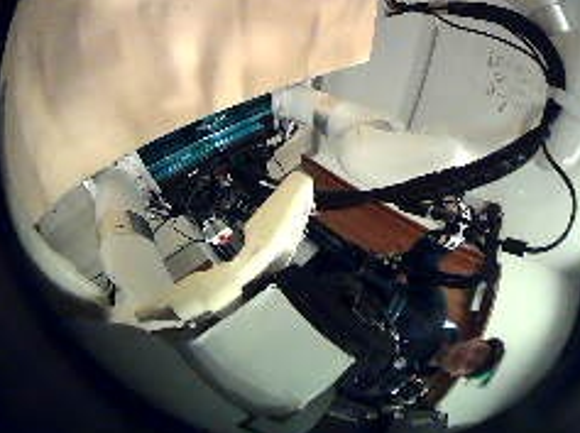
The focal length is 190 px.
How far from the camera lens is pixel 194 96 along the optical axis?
0.830ft

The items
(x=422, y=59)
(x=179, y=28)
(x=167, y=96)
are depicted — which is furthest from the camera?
(x=422, y=59)

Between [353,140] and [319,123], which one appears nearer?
[353,140]

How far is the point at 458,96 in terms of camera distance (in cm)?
56.1

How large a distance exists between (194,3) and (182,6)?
0.063ft

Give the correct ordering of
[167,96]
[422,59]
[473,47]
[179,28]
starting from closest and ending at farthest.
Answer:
[179,28], [167,96], [473,47], [422,59]

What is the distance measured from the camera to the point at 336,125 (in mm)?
308

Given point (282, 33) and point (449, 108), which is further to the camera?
point (449, 108)

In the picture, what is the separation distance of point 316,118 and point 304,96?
67mm

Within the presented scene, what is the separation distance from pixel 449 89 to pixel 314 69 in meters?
0.840

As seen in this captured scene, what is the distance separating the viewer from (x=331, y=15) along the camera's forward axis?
9.73 inches

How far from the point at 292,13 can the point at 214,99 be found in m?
0.232

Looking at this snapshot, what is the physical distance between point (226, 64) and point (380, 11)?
3.431 feet

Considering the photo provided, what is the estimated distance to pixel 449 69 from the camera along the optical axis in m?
0.492

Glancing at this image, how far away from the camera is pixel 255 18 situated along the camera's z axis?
19.0cm

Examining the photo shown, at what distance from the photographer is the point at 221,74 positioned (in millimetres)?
247

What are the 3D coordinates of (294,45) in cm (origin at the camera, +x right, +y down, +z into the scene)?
(-0.8, -34.2, 27.3)

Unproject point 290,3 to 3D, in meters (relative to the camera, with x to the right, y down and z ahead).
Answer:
(-0.027, -0.372, 0.187)

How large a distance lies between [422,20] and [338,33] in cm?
70.6

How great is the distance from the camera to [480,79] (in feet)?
1.345

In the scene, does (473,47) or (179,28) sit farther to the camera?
(473,47)

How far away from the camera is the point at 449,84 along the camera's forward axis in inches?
21.70

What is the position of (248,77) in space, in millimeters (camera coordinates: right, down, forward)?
(-92, -243, 279)
